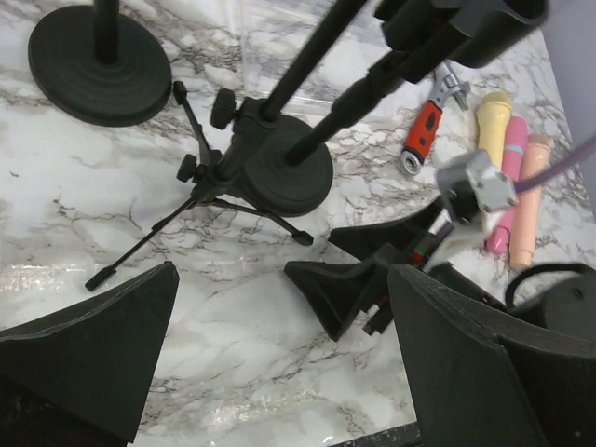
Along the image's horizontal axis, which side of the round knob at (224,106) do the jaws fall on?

right

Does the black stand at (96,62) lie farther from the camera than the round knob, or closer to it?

farther

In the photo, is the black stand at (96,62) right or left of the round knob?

left

